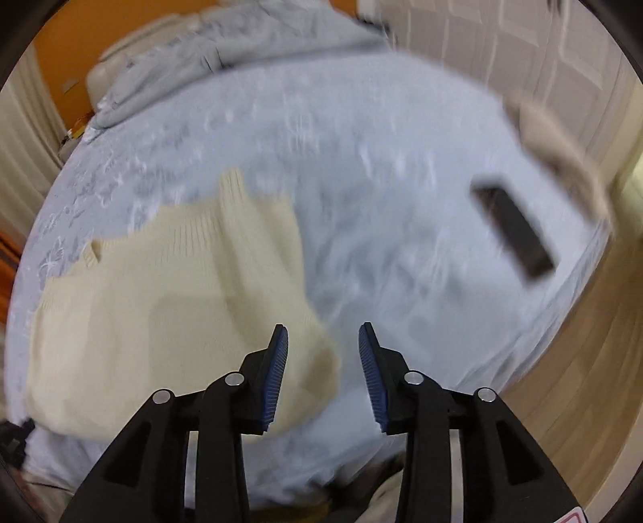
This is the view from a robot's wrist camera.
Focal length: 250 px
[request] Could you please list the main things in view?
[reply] Bed, knitted sweater, dark rectangular object, closet doors, curtain, black gripper
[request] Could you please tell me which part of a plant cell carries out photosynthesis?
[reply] The chloroplast
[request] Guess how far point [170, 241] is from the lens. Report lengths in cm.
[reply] ~26.1cm
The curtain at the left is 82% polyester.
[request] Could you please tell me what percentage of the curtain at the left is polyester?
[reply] The curtain is 82% polyester.
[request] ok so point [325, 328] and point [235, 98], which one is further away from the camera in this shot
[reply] Point [235, 98]
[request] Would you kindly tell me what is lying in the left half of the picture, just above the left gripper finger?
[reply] It is a cream knitted sweater.
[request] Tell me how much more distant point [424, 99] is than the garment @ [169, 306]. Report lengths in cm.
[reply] ~19.1cm
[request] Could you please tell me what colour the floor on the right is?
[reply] The floor is light brown.
